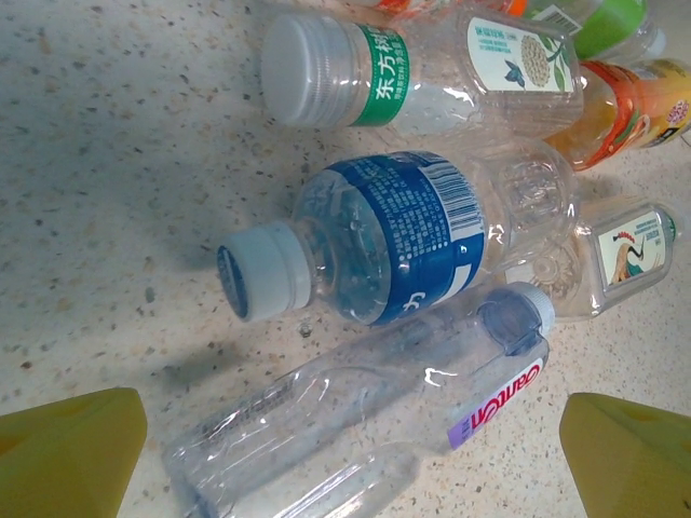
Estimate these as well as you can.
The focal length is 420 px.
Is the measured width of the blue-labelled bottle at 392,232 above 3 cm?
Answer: yes
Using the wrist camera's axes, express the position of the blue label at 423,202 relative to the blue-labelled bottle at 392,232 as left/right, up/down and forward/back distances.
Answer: right by 1.1 cm, up by 1.1 cm, forward by 0.7 cm
